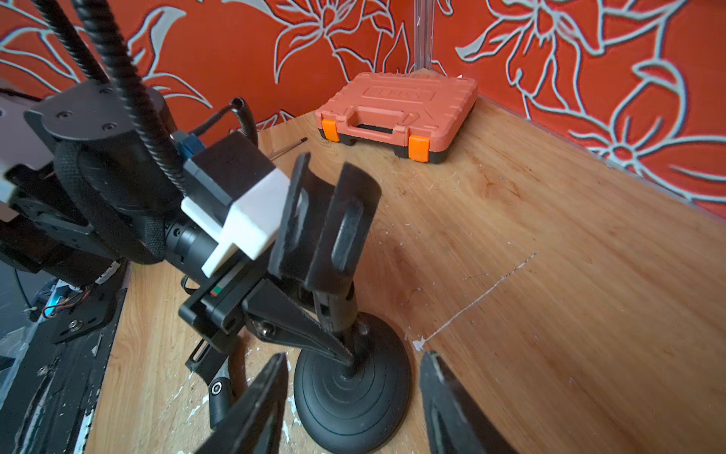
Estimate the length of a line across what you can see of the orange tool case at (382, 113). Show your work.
Actual span ≈ 27.6 cm
Edge pixels: (320, 107), (463, 122)
Span in pixels = √((463 − 320)² + (122 − 107)²) = 144 px
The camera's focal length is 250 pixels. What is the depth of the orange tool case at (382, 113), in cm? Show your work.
Depth = focal length × actual span / span in pixels = 250 × 27.6 / 144 = 47.9 cm
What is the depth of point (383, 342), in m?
0.25
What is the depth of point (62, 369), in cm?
31.4
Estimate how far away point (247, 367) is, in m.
0.28
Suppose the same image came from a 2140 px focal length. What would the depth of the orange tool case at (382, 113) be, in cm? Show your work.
Depth = focal length × actual span / span in pixels = 2140 × 27.6 / 144 = 410.2 cm
